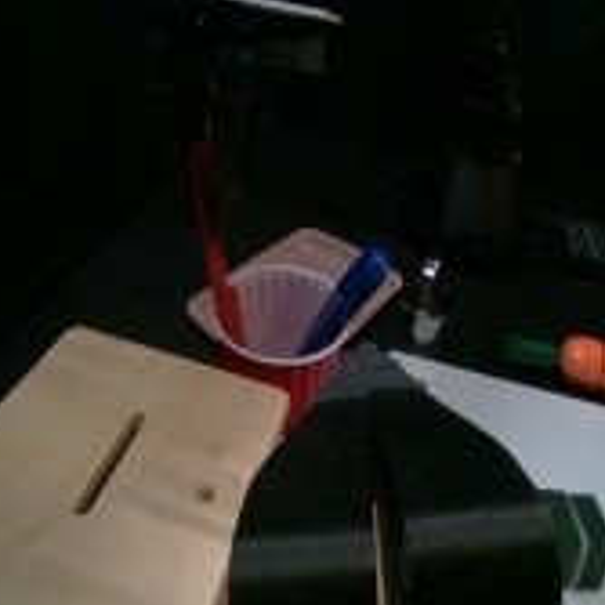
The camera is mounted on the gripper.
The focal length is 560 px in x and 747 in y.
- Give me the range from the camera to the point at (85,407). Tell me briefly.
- Close to 30.8 centimeters.
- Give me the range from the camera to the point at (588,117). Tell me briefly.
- Close to 83.8 centimeters.
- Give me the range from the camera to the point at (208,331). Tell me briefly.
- Close to 56.4 centimeters.
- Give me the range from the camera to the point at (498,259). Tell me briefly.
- Close to 71.6 centimeters.
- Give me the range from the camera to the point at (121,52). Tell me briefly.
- Close to 77.8 centimeters.
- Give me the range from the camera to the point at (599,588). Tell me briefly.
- Close to 39.4 centimeters.
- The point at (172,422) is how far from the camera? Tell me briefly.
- 30.2 centimeters from the camera.
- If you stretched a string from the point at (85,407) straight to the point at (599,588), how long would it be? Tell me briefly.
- About 36.4 centimeters.
